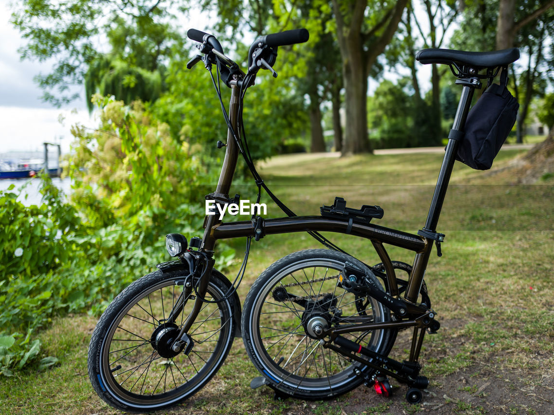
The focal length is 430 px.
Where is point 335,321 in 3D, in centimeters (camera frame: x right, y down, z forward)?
(31, 60, 226)

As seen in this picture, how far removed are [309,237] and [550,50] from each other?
24579 millimetres

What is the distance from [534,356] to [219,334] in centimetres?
188

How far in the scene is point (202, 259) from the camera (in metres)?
2.17

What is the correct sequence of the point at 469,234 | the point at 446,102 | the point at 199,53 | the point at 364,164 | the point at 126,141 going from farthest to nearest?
the point at 446,102 > the point at 364,164 > the point at 469,234 > the point at 126,141 > the point at 199,53

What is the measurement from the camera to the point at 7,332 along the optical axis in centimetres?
311

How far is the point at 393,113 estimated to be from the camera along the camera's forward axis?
3313cm

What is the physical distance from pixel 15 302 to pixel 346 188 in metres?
8.29

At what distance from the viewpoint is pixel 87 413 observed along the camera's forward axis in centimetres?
223

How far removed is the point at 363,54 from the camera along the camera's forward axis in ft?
51.6

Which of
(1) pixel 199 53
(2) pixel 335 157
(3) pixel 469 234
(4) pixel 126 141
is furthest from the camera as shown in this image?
(2) pixel 335 157

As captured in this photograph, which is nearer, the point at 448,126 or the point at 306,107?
the point at 306,107

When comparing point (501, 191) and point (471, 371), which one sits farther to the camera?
point (501, 191)

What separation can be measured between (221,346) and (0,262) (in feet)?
7.48

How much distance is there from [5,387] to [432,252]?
412 cm

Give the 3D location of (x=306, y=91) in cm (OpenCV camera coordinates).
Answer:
(174, -689, 2540)

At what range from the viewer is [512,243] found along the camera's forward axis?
505cm

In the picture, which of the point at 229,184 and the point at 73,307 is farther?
the point at 73,307

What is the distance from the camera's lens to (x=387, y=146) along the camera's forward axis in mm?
31275

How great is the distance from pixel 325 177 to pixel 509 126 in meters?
11.3

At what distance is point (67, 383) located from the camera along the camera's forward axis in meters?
2.53

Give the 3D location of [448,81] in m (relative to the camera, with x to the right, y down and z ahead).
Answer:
(15.11, -11.15, 37.56)

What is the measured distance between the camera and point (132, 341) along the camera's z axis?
9.82 feet
